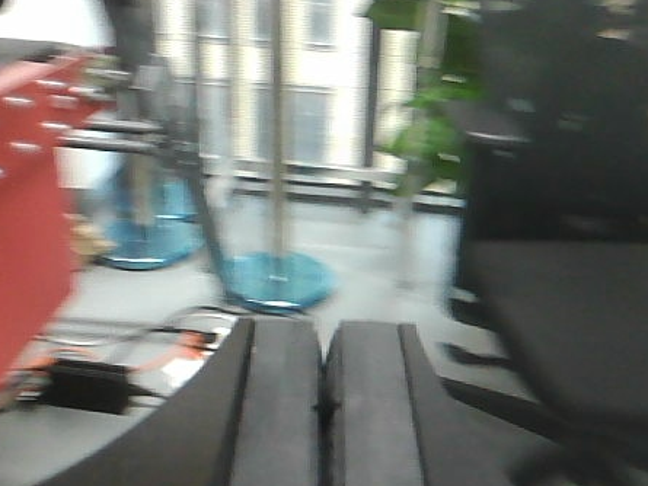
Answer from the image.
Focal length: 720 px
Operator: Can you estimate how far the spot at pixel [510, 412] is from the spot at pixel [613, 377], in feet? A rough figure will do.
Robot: 2
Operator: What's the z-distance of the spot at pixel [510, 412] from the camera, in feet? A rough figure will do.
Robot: 5
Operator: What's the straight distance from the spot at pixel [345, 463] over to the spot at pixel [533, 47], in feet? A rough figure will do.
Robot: 4
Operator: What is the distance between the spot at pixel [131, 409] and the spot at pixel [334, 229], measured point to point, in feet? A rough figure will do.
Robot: 3
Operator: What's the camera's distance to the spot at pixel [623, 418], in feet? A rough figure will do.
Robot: 3
